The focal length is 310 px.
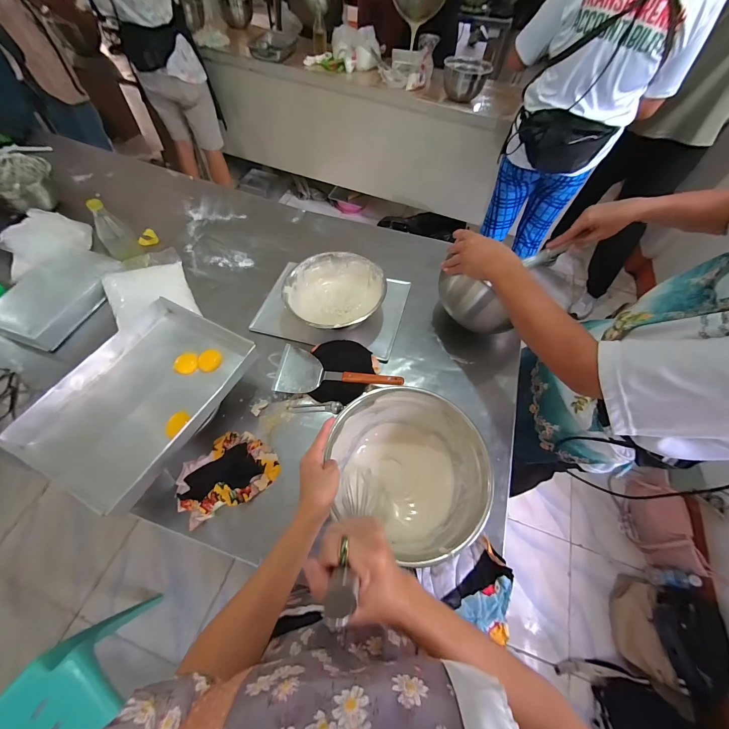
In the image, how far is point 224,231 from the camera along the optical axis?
3.049 ft

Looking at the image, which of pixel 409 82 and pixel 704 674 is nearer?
pixel 704 674

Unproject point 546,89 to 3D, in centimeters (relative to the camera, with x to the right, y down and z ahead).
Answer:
(60.0, -90.7, 102.3)

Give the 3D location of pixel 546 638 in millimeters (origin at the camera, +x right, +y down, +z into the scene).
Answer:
(648, 975, 1104)

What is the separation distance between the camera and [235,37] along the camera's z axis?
1781mm

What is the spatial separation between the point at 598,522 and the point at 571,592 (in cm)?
29.4

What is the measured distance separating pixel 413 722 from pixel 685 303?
61.3cm

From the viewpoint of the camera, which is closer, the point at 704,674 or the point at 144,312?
the point at 144,312

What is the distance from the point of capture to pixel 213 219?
93.4cm

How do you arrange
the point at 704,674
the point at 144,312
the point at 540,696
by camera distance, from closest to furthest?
the point at 540,696 < the point at 144,312 < the point at 704,674

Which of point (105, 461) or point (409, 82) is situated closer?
point (105, 461)

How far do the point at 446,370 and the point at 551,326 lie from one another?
0.283 m

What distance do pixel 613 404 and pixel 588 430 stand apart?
23.8 centimetres

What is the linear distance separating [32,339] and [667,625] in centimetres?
194.4

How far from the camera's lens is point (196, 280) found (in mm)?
808

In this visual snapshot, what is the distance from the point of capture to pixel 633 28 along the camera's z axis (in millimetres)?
832

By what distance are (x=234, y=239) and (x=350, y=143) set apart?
145.4 cm

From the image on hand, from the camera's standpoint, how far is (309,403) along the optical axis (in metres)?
0.653

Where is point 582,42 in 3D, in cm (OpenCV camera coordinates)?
(63.3, -93.3, 89.8)

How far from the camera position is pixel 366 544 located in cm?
26.5

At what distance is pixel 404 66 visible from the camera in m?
1.538

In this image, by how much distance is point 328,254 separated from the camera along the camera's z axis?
76.6cm

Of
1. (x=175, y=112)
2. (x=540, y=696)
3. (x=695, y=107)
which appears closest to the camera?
(x=540, y=696)
